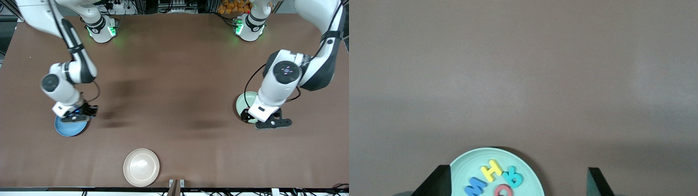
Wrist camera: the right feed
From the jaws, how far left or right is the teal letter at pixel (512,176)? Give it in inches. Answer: Left: 1.1 inches
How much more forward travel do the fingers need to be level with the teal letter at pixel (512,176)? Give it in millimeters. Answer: 242 millimeters
